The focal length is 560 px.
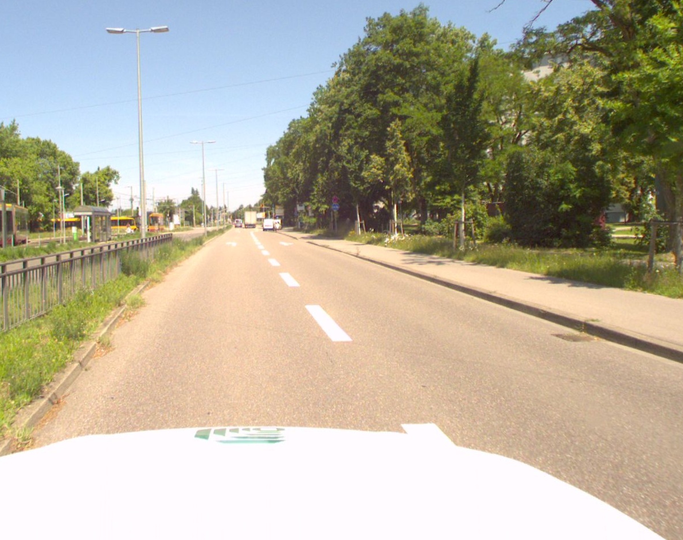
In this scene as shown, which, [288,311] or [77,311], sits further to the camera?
[288,311]

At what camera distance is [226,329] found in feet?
25.3

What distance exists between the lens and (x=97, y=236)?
136ft

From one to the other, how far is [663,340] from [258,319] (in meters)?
4.98

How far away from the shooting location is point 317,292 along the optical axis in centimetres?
1188

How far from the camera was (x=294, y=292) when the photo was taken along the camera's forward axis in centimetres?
1169

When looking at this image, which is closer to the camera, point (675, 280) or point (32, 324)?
point (32, 324)

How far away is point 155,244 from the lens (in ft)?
60.8

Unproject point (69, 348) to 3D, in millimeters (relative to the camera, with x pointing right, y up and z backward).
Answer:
(-2943, -853, -5655)

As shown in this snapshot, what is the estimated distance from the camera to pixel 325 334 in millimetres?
7508

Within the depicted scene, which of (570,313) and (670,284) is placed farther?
(670,284)

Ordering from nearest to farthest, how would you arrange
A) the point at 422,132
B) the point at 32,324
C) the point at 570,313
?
the point at 32,324, the point at 570,313, the point at 422,132

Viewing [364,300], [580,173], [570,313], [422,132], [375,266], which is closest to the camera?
[570,313]

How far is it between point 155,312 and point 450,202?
30594mm

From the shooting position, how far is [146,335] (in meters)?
7.03

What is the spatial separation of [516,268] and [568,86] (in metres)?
21.7

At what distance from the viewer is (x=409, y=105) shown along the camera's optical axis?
130ft

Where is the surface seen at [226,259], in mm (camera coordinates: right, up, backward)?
(-4664, 407, -21695)

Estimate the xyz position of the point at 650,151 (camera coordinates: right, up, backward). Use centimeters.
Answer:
(567, 227, -1174)

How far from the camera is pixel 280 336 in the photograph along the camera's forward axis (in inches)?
294

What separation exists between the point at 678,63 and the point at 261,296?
27.0 feet

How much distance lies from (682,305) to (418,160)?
34.2 metres

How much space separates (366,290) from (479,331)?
4.52 metres
